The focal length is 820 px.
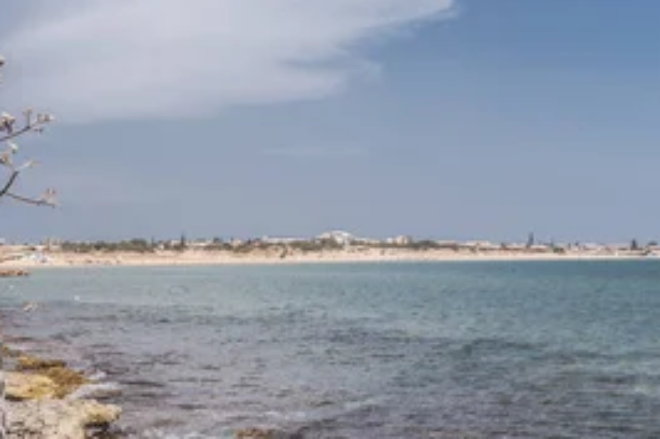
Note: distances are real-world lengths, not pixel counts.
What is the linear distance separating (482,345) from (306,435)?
1147 inches

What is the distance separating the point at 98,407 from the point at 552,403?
17.7 m

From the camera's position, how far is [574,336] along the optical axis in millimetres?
60281

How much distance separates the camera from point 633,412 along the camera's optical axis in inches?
1226

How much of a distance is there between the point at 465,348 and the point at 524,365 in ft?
28.3

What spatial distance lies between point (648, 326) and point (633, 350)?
58.5ft

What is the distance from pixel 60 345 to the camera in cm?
5717

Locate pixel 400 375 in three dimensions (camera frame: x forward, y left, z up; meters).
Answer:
(41.83, -3.71, -7.93)

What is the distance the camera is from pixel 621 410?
31.7m

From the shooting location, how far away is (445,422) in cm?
3011

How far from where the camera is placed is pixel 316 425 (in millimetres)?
29964

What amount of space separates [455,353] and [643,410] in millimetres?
20230

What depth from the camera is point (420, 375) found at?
137 feet

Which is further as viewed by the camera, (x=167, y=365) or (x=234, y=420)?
(x=167, y=365)

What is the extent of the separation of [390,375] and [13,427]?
2152 cm

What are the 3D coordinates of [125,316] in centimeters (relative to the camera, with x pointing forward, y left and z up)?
(8275, 1928, -932)

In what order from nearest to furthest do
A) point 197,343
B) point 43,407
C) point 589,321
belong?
point 43,407, point 197,343, point 589,321

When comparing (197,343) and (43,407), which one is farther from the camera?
(197,343)

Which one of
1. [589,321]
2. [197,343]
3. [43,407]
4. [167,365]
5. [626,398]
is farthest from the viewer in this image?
[589,321]

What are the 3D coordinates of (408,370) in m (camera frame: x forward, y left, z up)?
(43.63, -4.26, -8.02)

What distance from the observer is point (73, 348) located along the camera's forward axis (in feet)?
183

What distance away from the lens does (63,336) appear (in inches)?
2531

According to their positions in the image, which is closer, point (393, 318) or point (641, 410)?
point (641, 410)
